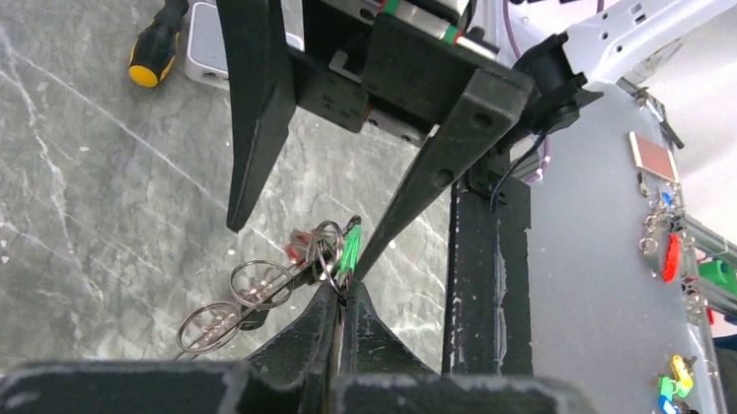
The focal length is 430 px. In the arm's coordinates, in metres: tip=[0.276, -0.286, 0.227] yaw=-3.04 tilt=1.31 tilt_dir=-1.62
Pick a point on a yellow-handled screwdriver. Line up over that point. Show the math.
Yellow-handled screwdriver: at (157, 43)
Spot straight below the gripper: (222, 353)
Error right in the picture: about -0.090 m
Error up in the picture: about 0.230 m
Picture right, in the arm's axes = (cos(yaw), sin(yaw)) = (cos(-3.04), sin(-3.04)) = (-0.995, -0.101)
Picture up, in the arm's axes = (-sin(yaw), cos(yaw)) = (0.101, -0.995)
Move = error right * picture right + error up * picture up = -0.090 * (-0.995, -0.101) + 0.230 * (0.101, -0.995) = (0.113, -0.220) m
Goal = tip + move = (0.276, -0.286) + (0.113, -0.220) = (0.389, -0.506) m
Distance to move = sqrt(0.113^2 + (-0.220)^2) = 0.247 m
Lined up before moving (within 0.02 m)? 0.247 >= 0.02, so no
